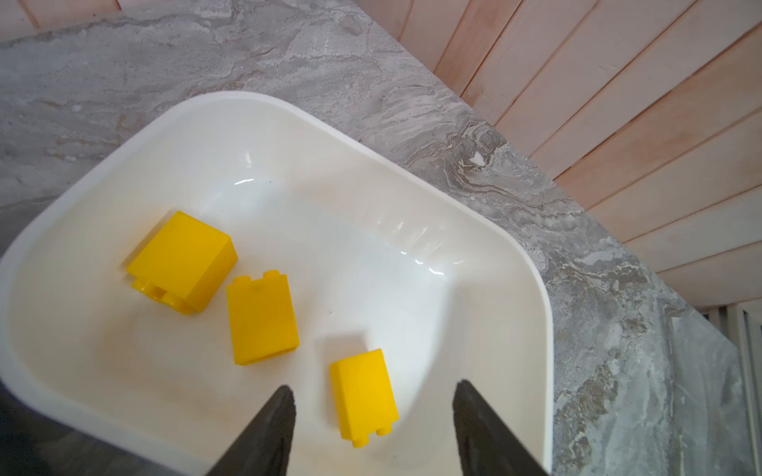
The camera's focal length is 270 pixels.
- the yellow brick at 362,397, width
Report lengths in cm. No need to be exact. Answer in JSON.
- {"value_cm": 3}
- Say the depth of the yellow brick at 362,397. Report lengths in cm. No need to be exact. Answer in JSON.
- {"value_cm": 16}
